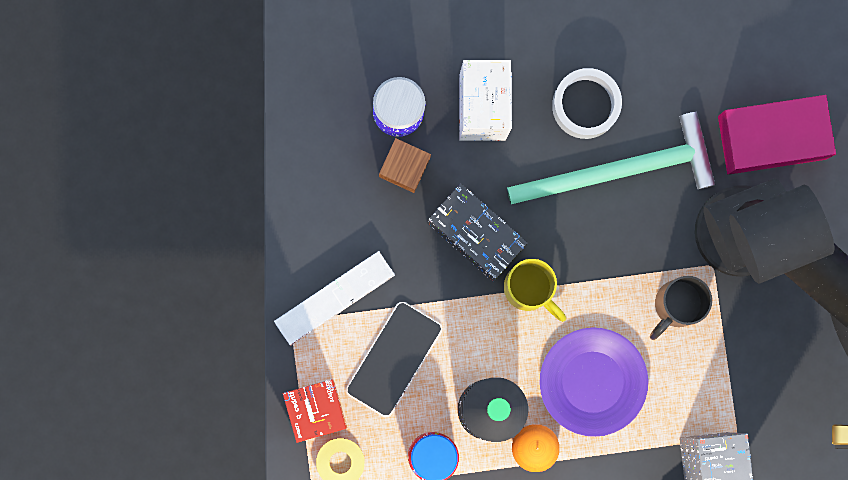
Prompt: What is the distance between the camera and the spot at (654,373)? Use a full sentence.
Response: Looking through the camera, the spot at (654,373) is about 3.67 meters away.

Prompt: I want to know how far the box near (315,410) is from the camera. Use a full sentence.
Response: The camera depth at the box near (315,410) is 3.46 meters.

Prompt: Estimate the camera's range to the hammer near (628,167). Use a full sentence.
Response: In this image, the depth of the hammer near (628,167) is roughly 3.67 meters.

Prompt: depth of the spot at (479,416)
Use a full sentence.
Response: The distance from the camera to the spot at (479,416) is 3.40 meters.

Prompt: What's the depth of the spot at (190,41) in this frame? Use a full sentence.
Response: From the viewpoint of this photo, the spot at (190,41) is 4.45 meters away.

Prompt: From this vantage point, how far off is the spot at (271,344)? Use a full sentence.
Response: From the lens, the spot at (271,344) is about 3.67 meters away.

